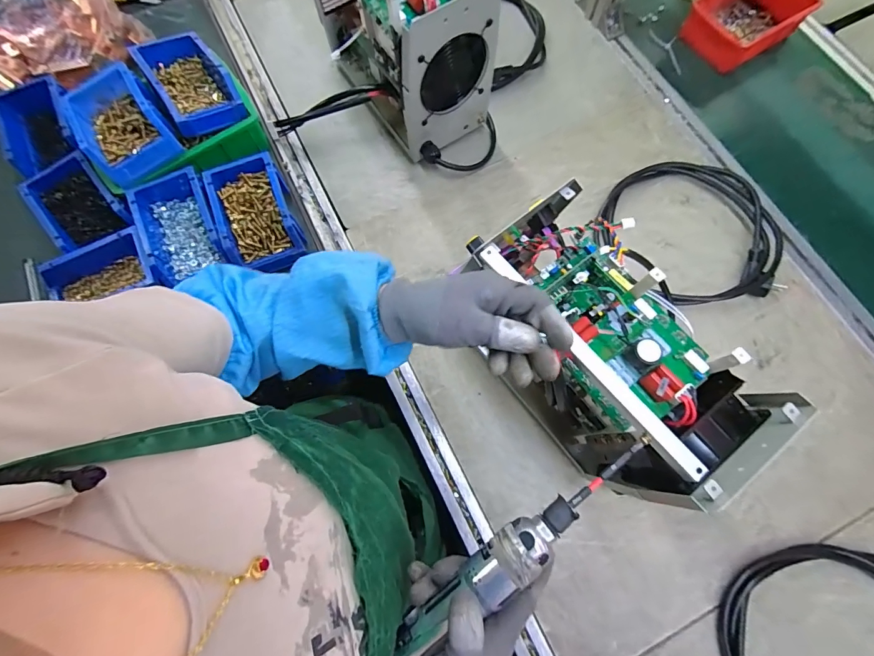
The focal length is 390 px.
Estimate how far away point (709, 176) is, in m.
0.58
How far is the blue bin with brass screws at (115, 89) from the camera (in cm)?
56.0
